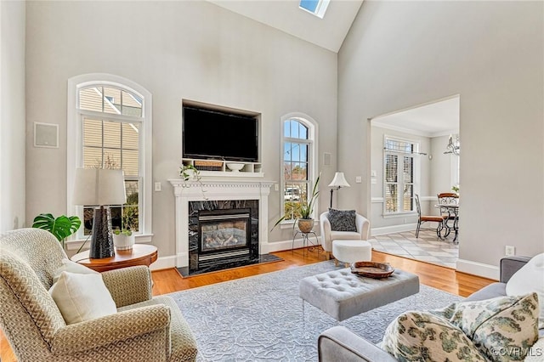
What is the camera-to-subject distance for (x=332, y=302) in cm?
190

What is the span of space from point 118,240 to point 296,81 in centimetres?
401

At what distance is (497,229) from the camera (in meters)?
3.44

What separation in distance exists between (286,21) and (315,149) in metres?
2.34

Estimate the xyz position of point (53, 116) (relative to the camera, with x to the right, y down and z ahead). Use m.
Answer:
(-2.53, -0.74, 3.18)

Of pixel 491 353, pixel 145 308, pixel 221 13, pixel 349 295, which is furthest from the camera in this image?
pixel 221 13

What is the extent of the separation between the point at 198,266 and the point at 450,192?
6.95 metres

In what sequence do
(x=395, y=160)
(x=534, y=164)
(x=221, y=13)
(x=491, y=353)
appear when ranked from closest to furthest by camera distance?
(x=491, y=353)
(x=534, y=164)
(x=221, y=13)
(x=395, y=160)

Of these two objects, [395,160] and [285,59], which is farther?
[395,160]

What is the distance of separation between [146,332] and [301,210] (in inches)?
154

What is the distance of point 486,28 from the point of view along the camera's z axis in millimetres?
3541

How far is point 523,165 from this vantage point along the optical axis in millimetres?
3217

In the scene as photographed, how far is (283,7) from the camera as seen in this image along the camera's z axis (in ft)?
15.4

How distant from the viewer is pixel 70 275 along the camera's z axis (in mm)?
1272

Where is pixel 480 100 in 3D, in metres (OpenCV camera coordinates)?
(2.72, -1.05, 3.58)

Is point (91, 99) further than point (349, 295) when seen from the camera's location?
Yes

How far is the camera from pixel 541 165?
3084mm

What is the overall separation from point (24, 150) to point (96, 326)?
2.88m

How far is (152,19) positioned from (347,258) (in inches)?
165

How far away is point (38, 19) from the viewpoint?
3.10 m

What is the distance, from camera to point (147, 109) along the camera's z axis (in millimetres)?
3732

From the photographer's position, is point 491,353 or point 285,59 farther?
point 285,59

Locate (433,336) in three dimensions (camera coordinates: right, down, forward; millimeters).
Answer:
(493, 472, 835)
